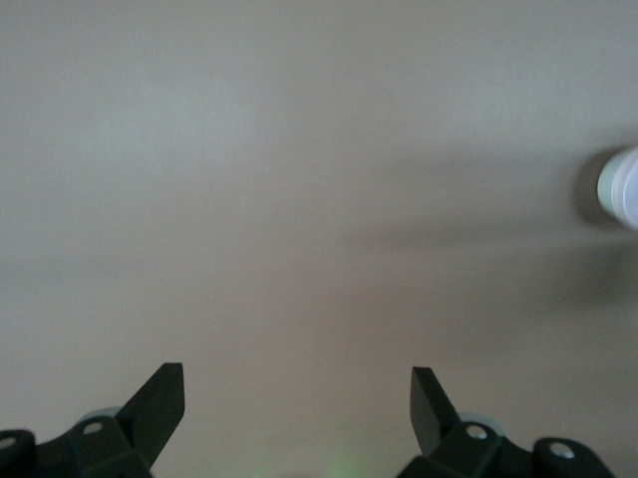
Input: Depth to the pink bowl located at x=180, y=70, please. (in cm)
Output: pink bowl not found
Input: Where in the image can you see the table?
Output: x=296, y=392
